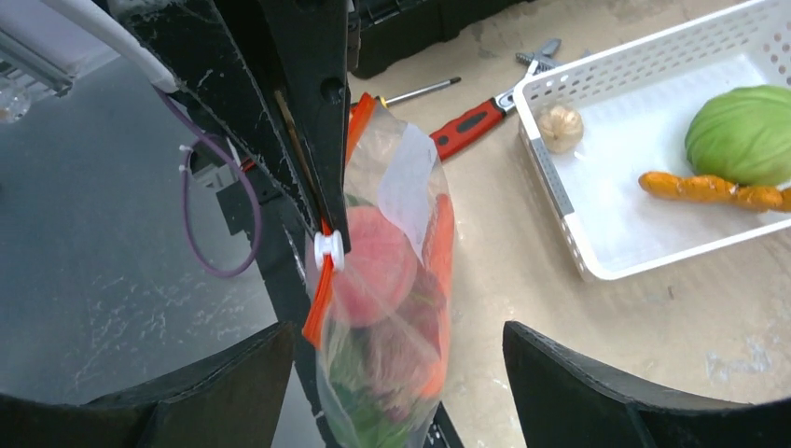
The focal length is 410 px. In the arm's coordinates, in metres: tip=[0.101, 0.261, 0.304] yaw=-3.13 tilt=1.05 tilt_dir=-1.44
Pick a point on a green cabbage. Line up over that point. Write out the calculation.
Green cabbage: at (737, 142)
Where the gripper would land: (426, 339)
Gap right in the picture ≈ 0.264 m
Gap up in the picture ≈ 0.168 m
Picture right, in the arm's axes = (cos(yaw), sin(yaw)) = (cos(-3.13), sin(-3.13)) = (-1.000, -0.012)
Picture up, in the arm's axes = (-sin(yaw), cos(yaw)) = (0.012, -1.000)
Move = gap right · picture right + gap up · picture up = 0.264 · (-1.000, -0.012) + 0.168 · (0.012, -1.000) = (-0.262, -0.171) m
New position = tip + move = (0.101, 0.261) + (-0.262, -0.171) = (-0.161, 0.090) m
Distance to move = √((-0.262)² + (-0.171)²) = 0.313 m
Lined up already (within 0.02 m)? 0.313 ≥ 0.02, so no
